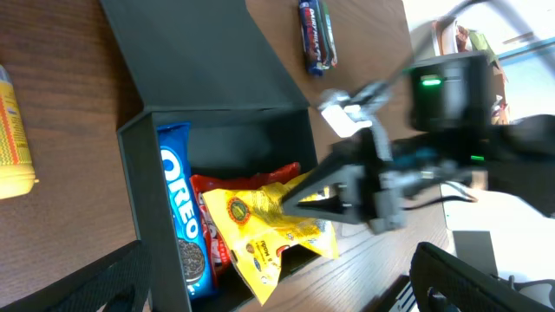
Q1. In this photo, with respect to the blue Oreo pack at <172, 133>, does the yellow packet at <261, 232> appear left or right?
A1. right

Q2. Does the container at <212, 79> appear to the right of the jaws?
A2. no

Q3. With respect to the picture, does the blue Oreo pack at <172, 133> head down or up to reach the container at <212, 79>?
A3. up

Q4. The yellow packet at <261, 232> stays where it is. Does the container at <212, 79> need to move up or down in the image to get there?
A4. down

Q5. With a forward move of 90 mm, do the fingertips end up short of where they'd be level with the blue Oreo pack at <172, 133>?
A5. yes

